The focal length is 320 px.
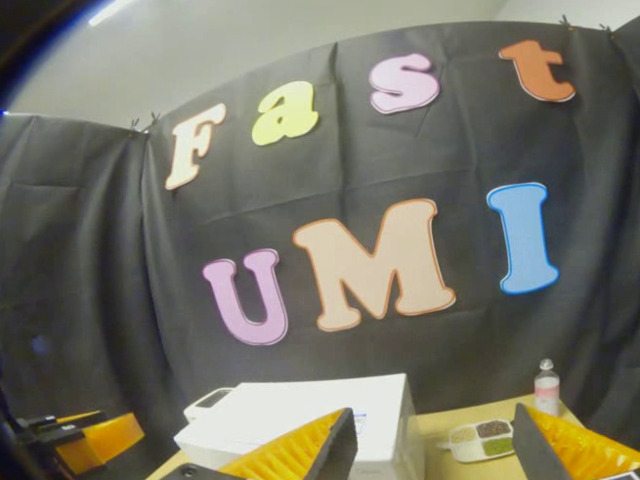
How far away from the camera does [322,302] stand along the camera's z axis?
82.0cm

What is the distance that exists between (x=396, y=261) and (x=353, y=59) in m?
0.74

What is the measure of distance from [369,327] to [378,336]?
35 mm

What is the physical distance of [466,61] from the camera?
2.356 ft

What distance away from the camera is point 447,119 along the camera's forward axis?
731 millimetres

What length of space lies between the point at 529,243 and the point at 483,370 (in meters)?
0.41

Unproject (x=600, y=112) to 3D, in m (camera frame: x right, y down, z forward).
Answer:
(0.732, -0.474, 0.564)

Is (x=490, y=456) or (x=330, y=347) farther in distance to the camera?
(x=330, y=347)

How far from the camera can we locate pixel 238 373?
93.2 centimetres

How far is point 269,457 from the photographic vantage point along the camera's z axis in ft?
0.31

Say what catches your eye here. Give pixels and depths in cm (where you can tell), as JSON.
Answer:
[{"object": "small clear bottle", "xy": [547, 386]}, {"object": "white divided dish", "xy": [482, 439], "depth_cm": 50.6}]

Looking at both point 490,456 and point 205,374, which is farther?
point 205,374

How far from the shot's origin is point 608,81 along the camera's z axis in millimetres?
540

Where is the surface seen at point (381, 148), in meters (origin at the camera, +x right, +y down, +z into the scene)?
(0.146, -0.277, 0.790)

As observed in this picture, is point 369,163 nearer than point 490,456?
No

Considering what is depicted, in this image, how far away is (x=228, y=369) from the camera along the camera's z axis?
3.107 feet

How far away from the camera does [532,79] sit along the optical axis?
2.145ft

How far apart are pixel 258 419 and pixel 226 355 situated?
19.73 inches
